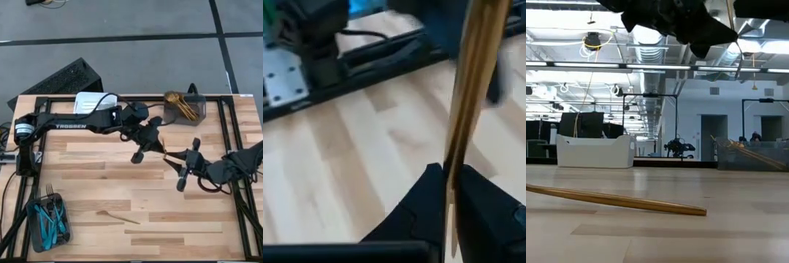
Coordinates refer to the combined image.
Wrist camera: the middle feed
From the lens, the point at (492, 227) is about sixty-four millimetres away.
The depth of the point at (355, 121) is four hundred thirty-four millimetres.
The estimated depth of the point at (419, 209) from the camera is seventy-three millimetres.
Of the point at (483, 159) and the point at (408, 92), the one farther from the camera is the point at (408, 92).
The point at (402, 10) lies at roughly one hundred thirty-nine millimetres from the camera.
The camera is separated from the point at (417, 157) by three hundred eighty-six millimetres.
